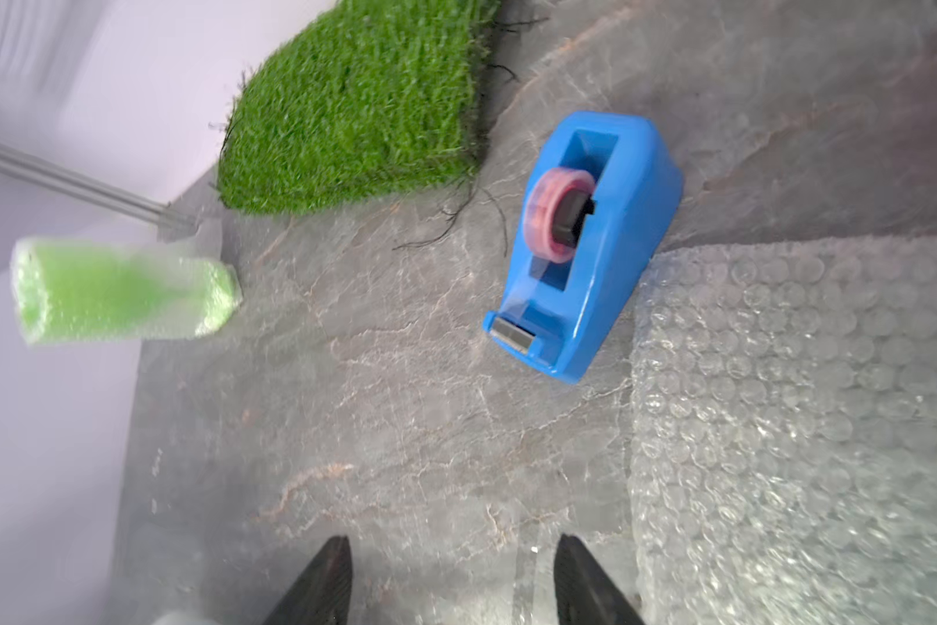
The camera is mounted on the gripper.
<question>To pick up the blue tape dispenser at x=603, y=195, how wide is it across? Use centimetres.</question>
<answer>~6.8cm</answer>
<question>What's the depth to the blue tape dispenser at x=603, y=195? Use centimetres.</question>
<answer>~17.1cm</answer>
